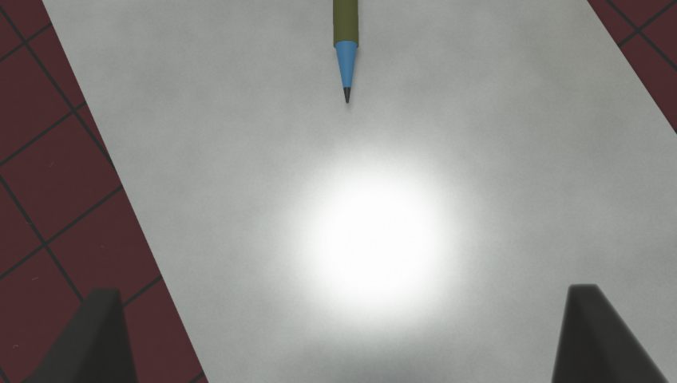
| distance camera to the surface at x=507, y=94 | 31.1 cm. |
| the surface at x=487, y=262 camera depth | 29.4 cm. |
| range to the surface at x=183, y=357 | 29.7 cm. |
| the surface at x=154, y=363 observed depth | 29.7 cm. |
| the surface at x=524, y=140 observed depth | 30.5 cm. |
| the surface at x=570, y=110 camera range | 30.7 cm. |
